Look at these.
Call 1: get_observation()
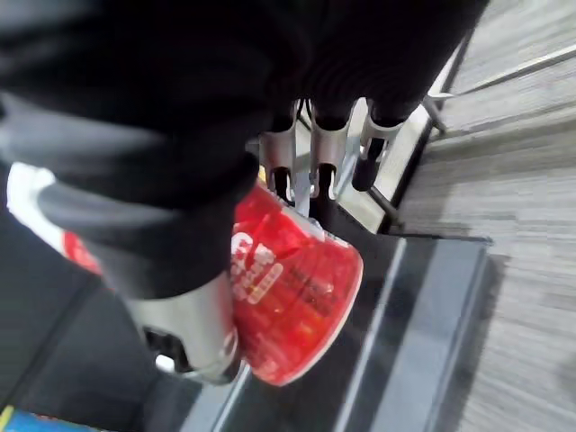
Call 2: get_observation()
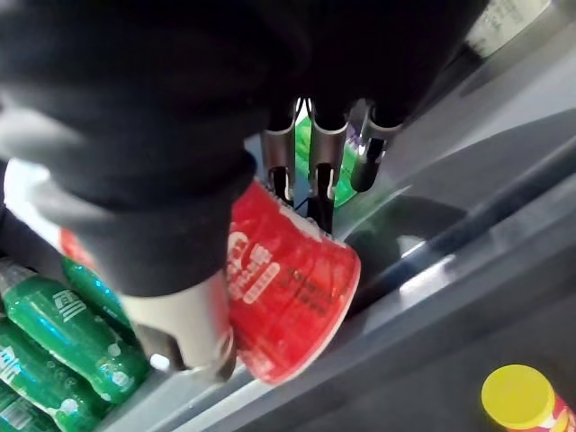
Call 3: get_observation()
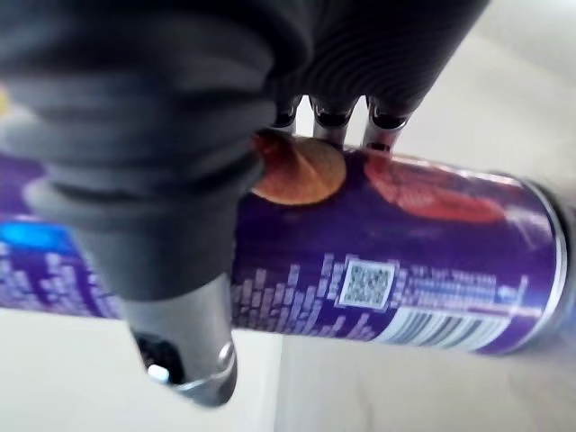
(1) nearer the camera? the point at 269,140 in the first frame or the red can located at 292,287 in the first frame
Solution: The red can located at 292,287 in the first frame.
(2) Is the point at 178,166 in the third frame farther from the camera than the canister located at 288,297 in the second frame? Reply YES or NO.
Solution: NO.
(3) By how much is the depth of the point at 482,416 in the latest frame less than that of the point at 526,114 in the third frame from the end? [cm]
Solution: 67 centimeters.
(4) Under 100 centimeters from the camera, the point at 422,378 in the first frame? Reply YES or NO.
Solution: YES.
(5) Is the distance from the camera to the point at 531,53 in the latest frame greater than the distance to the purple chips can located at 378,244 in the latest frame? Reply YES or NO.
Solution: YES.
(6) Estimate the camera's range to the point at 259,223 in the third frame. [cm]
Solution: 9 centimeters.
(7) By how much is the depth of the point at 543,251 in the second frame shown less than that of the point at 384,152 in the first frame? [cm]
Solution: 8 centimeters.
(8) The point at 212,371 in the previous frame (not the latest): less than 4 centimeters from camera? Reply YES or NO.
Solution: NO.
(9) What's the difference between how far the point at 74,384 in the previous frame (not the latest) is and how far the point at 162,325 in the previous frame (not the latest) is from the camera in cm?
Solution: 26 centimeters.
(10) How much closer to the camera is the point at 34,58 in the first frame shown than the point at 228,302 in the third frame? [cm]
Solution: 4 centimeters.
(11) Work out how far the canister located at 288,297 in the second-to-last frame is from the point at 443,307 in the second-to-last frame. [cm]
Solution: 5 centimeters.
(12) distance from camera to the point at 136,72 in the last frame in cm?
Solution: 4 centimeters.
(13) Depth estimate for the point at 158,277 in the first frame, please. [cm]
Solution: 6 centimeters.
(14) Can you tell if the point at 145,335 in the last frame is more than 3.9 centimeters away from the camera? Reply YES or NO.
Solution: YES.
